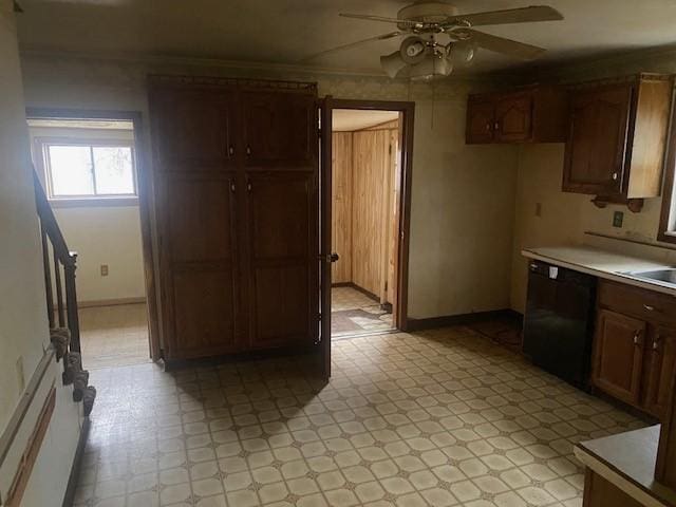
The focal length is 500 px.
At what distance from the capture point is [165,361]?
153 inches

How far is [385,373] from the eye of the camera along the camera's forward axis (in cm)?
388

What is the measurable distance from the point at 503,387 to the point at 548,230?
1.63 meters

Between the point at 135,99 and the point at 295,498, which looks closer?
the point at 295,498

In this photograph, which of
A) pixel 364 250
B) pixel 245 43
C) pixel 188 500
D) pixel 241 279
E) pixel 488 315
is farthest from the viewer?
pixel 364 250

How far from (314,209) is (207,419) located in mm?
1740

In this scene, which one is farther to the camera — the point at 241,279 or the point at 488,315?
the point at 488,315

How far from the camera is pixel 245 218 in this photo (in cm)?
384

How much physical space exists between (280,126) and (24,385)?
2.57 meters

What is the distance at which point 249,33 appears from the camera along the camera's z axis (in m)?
3.00

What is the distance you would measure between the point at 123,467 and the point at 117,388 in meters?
1.04

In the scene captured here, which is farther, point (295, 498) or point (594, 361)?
point (594, 361)

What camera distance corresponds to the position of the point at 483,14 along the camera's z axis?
6.68ft

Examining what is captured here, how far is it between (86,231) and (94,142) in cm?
102

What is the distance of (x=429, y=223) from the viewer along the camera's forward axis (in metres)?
4.71

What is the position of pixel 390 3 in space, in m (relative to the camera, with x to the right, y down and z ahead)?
(0.25, -1.19, 2.40)

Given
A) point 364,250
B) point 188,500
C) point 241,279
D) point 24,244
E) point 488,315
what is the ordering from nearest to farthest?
point 24,244, point 188,500, point 241,279, point 488,315, point 364,250

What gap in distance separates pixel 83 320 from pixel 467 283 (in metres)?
3.96

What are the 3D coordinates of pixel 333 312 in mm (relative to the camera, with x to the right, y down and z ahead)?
(-52, 638, 5453)

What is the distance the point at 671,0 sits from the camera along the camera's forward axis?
2.37 metres

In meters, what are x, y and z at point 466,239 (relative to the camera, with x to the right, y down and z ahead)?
(1.25, -0.14, 4.87)

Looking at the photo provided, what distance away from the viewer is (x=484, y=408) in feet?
11.0

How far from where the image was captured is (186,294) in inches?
150
